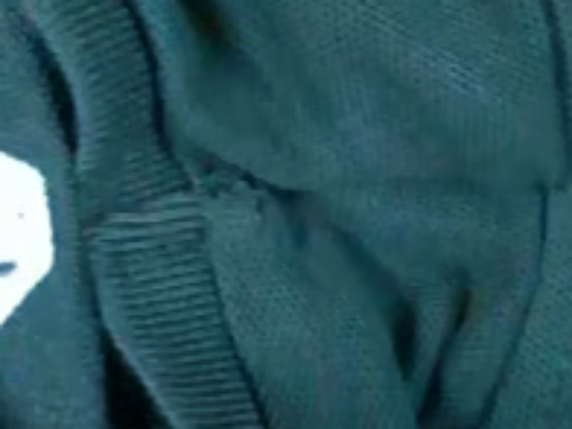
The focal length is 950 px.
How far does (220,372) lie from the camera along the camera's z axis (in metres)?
0.098

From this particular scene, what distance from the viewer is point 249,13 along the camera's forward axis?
0.338 feet

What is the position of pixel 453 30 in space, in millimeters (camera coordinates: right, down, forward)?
(18, -20, 105)

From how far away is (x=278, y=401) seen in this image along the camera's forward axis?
9.9 centimetres

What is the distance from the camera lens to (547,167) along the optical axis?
10.9 cm

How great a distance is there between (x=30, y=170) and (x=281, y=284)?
0.095 ft

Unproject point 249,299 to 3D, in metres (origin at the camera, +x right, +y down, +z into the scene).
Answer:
(-0.004, 0.009, 0.100)

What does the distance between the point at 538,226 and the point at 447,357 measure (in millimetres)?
18

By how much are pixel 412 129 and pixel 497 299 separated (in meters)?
0.022

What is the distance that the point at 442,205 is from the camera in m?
0.108

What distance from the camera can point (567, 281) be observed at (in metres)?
0.110

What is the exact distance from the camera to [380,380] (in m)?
0.103

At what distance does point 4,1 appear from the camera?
97mm

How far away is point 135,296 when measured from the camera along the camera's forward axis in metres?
0.097

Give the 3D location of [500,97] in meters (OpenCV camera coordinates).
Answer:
(0.023, -0.013, 0.106)

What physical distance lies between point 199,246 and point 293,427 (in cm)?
2.1
